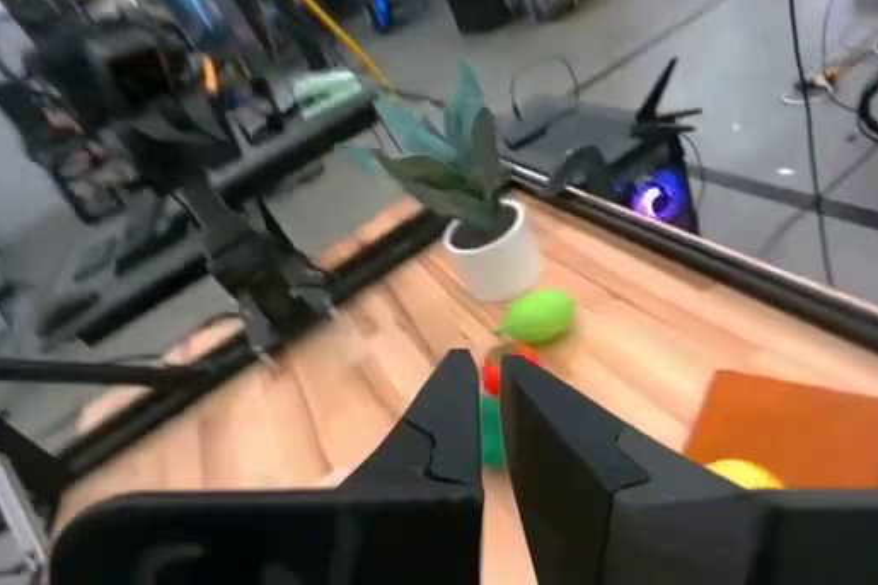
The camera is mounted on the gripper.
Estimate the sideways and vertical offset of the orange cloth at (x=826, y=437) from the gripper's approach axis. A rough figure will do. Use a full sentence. To center the orange cloth at (x=826, y=437) on the tool axis, the gripper moves 24 cm to the right and 16 cm down.
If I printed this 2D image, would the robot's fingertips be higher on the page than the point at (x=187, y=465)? Yes.
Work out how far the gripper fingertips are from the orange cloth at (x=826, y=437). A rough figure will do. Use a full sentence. The orange cloth at (x=826, y=437) is located 35 cm from the end effector's fingertips.
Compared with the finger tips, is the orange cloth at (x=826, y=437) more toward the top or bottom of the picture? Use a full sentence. The orange cloth at (x=826, y=437) is nearer the bottom of the picture than the finger tips.
